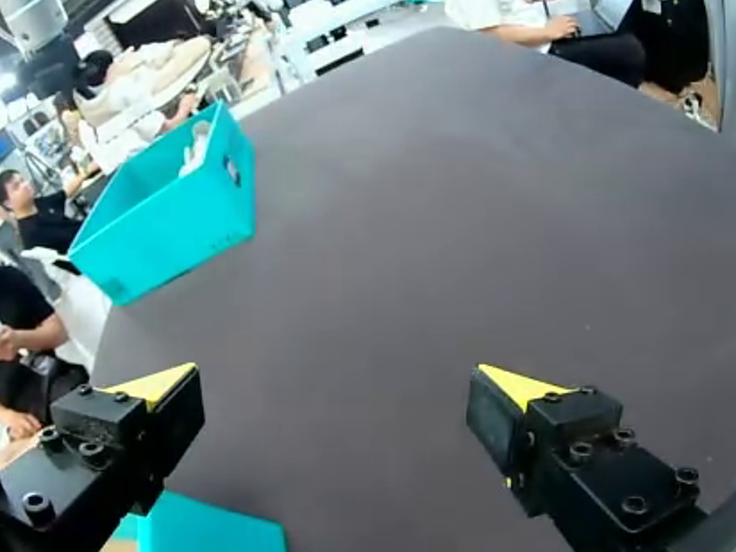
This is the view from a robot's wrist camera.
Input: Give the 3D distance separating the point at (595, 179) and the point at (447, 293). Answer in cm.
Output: Around 22.2 cm.
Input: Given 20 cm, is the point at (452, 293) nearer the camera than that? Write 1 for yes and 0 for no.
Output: 0
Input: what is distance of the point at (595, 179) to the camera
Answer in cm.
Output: It's 36.6 cm away.
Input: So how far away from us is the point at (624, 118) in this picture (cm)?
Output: That's 40.5 cm.
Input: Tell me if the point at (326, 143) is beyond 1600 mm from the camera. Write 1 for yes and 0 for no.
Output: 0
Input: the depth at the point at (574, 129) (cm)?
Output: Approximately 43.2 cm.
